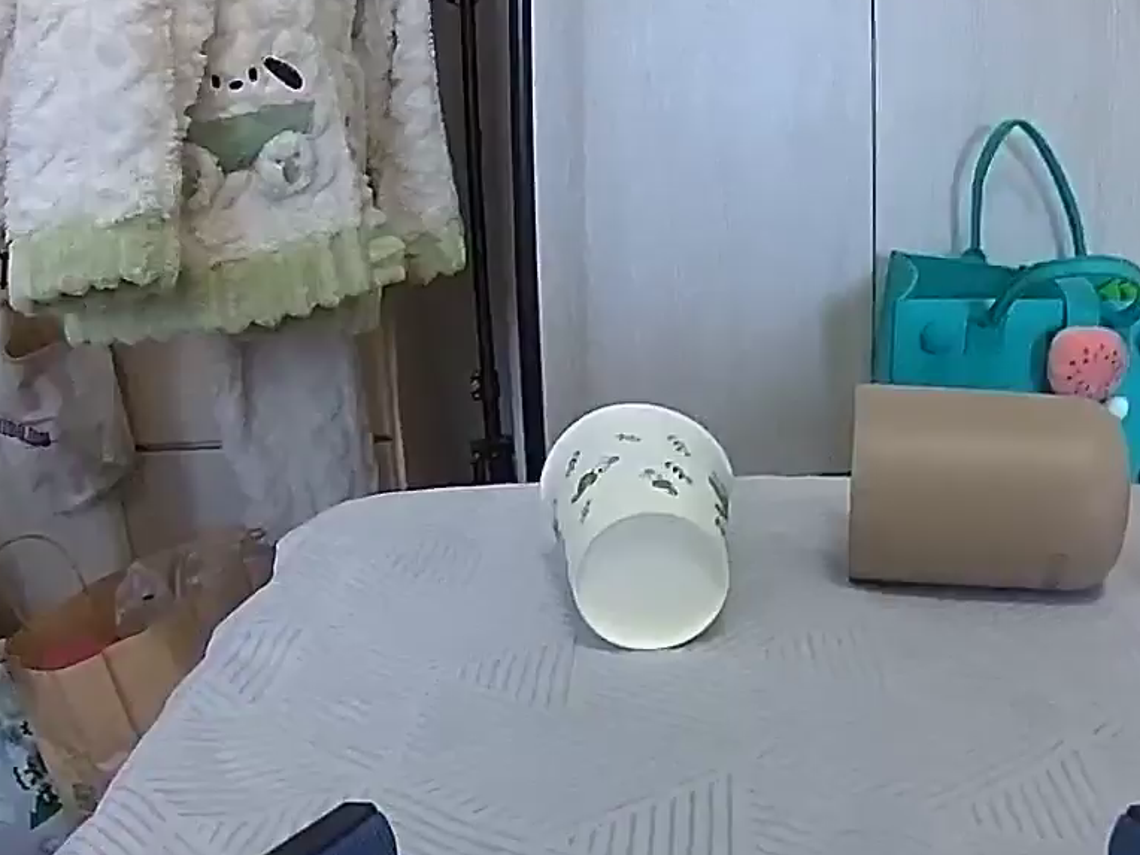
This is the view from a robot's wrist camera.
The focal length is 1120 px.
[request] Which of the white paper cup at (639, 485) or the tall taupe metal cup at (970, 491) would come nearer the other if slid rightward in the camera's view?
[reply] the white paper cup
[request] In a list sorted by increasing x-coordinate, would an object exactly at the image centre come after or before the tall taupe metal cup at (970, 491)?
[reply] before
